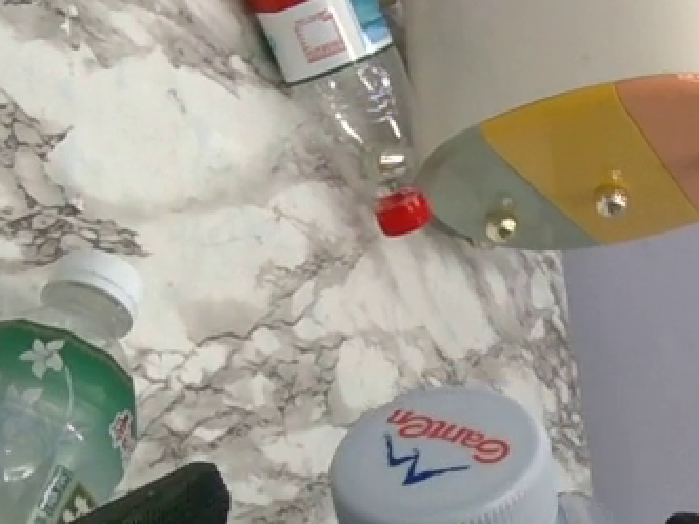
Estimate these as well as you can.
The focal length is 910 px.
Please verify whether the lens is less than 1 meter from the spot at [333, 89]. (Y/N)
Y
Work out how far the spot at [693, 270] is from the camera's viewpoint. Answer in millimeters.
863
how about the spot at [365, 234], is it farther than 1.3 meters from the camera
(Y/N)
N
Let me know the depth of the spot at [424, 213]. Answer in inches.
21.8
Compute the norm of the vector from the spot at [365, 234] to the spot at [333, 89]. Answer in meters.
0.104
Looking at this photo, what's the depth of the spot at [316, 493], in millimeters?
477
